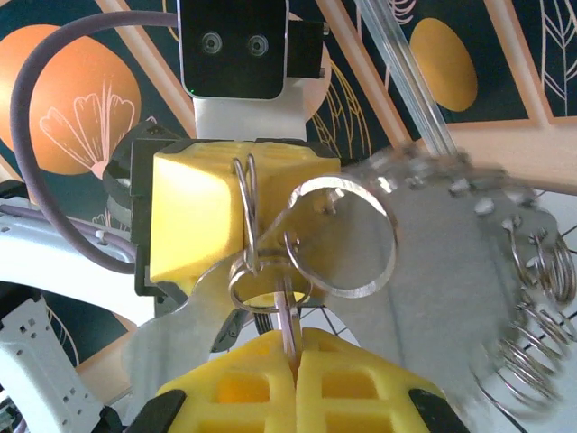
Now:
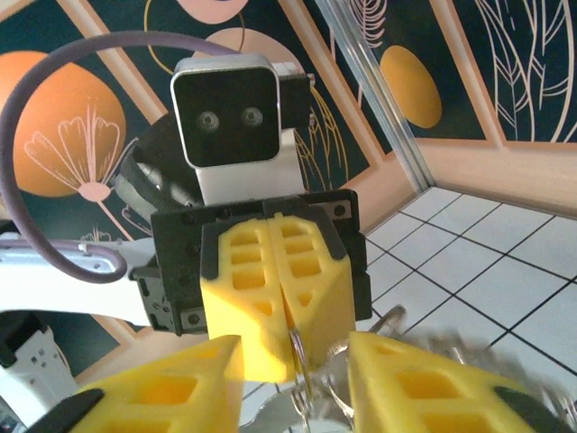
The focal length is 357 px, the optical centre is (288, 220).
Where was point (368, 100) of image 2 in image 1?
[395, 83]
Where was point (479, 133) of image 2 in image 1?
[520, 111]
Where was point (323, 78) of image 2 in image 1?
[348, 58]
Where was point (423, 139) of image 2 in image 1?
[455, 124]
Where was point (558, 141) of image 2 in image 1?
out of view
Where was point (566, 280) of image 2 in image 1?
out of view
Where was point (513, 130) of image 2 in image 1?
[562, 104]
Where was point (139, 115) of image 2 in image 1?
[155, 93]
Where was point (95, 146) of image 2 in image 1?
[109, 124]
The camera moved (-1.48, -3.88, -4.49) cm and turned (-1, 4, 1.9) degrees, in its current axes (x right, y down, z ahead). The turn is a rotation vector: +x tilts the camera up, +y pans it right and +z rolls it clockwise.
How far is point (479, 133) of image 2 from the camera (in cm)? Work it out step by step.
In image 1: (520, 111)
Lens distortion: small
Without the rotation = (520, 111) rotated by (1, -4, -1.9) degrees = (484, 102)
Parallax in y = 102 − 133 = -31 px
Pixels from centre = 102 − 220 = -118 px
Depth = (focal length × move down − pixels from centre × move ahead) ÷ parallax = (357 × (-3.88) − (-118) × (-4.49)) ÷ (-31) = (-1385.16 − 529.82) ÷ (-31) = -1914.98 ÷ (-31) = 61.8 cm
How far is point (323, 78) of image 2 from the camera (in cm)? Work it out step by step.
In image 1: (348, 58)
Lens distortion: small
Without the rotation = (348, 58) rotated by (1, -4, -1.9) degrees = (318, 50)
Parallax in y = 50 − 78 = -28 px
Pixels from centre = 50 − 220 = -170 px
Depth = (focal length × move down − pixels from centre × move ahead) ÷ parallax = (357 × (-3.88) − (-170) × (-4.49)) ÷ (-28) = (-1385.16 − 763.3) ÷ (-28) = -2148.46 ÷ (-28) = 76.7 cm
